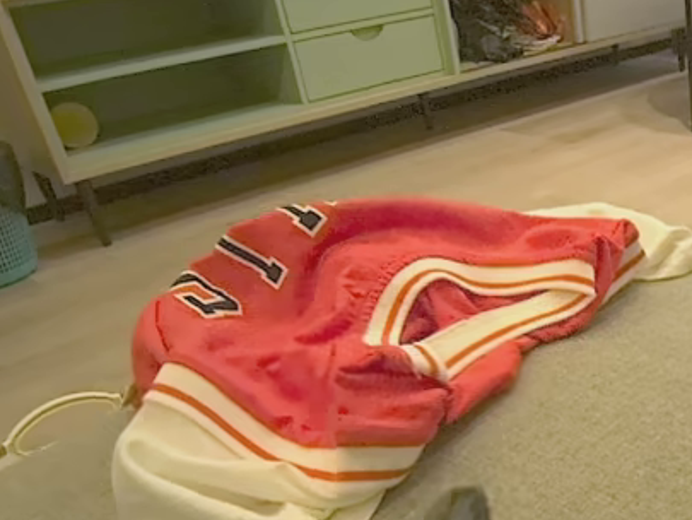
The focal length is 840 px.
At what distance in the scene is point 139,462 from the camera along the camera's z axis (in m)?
0.332

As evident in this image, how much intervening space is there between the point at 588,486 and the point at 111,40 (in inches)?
85.58

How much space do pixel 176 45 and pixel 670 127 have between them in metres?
1.237

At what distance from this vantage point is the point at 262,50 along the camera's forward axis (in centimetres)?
237.3

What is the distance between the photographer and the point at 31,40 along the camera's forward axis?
7.341 feet

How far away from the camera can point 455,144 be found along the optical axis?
8.189 feet

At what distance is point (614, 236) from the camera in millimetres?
432

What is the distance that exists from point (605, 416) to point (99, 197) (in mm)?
2238

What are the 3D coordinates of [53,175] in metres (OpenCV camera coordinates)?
(-0.566, -0.154, 2.086)

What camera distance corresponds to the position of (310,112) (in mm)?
2300

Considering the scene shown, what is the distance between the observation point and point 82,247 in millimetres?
2181

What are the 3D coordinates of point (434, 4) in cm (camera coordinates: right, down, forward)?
(24.5, -66.9, 245.2)

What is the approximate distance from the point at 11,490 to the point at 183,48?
1.967m

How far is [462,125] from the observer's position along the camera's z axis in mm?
2682

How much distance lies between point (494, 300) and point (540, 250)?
0.039 meters

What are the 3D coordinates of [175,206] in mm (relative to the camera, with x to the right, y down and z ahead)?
(-387, -115, 2360)

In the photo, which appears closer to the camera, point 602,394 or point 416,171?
point 602,394

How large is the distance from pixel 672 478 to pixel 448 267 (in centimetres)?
19.2

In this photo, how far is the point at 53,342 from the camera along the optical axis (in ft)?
5.493
